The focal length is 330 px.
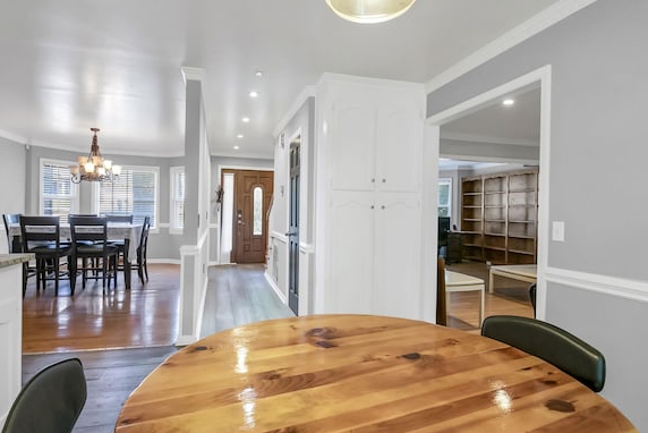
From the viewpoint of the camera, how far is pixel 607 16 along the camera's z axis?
5.91 ft

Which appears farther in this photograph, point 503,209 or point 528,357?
point 503,209

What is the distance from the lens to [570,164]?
198 cm

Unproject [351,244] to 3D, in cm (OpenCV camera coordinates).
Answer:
(26, 26, 315)

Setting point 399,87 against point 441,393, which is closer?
point 441,393

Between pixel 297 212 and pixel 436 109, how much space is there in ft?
6.20

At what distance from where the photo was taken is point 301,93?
355 centimetres

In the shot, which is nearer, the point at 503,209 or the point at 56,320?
the point at 56,320

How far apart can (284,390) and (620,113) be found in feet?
6.80

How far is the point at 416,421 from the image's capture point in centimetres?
72

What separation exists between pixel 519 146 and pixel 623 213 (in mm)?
4513

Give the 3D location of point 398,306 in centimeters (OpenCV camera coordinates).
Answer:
(71, 87, 325)

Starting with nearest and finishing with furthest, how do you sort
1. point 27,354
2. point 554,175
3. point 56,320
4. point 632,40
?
point 632,40 → point 554,175 → point 27,354 → point 56,320

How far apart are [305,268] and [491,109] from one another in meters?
2.84

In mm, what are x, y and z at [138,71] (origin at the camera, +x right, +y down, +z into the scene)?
(-1714, -1335, 3032)

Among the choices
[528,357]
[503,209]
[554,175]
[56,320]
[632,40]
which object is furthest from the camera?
[503,209]

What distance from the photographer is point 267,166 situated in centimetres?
746

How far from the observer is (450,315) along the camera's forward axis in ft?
13.5

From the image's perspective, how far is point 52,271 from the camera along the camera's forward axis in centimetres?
479

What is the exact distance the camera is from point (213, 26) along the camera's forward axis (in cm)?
227

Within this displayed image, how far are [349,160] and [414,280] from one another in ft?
4.36

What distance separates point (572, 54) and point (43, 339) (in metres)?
4.59

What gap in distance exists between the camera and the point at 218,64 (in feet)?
9.31
